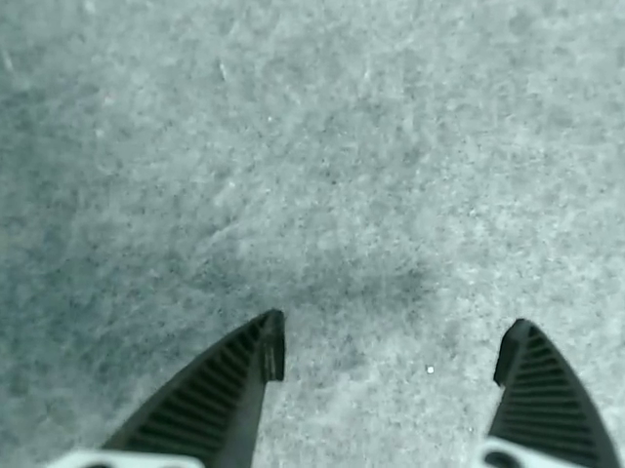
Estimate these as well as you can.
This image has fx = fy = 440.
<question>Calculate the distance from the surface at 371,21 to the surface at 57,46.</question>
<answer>103mm</answer>
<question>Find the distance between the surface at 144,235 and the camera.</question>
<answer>142mm</answer>
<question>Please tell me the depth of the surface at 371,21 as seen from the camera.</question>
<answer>150mm</answer>
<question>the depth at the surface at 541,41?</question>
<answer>154mm</answer>
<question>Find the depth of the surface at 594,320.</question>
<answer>152mm</answer>
